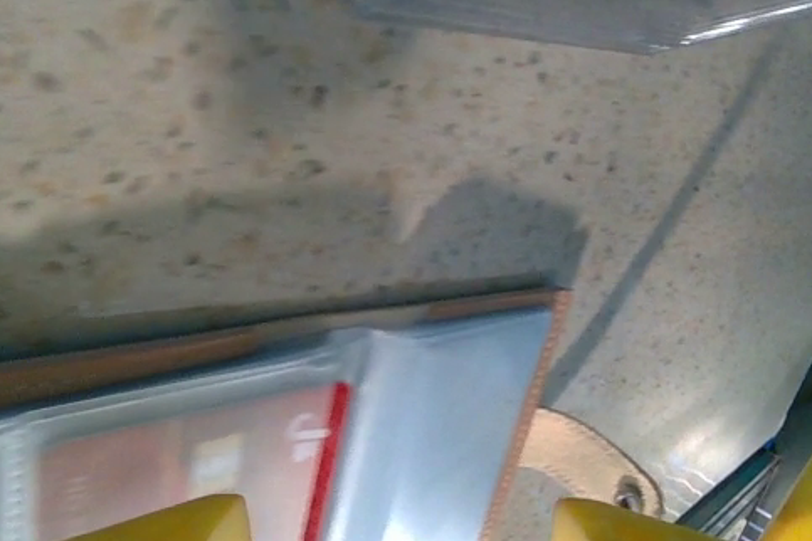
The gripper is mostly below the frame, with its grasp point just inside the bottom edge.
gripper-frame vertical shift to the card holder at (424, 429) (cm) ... 2 down
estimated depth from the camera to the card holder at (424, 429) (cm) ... 15
